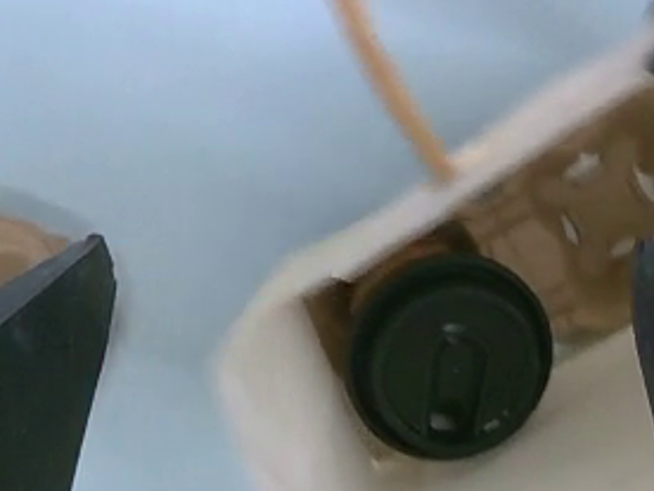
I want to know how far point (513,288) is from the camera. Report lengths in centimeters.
Approximately 36.6 centimeters.

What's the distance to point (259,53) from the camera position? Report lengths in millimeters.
Approximately 535 millimeters.

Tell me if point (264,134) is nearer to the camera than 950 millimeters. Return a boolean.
True

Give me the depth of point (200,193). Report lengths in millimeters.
Approximately 539 millimeters.

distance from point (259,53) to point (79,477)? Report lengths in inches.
Approximately 10.4 inches.

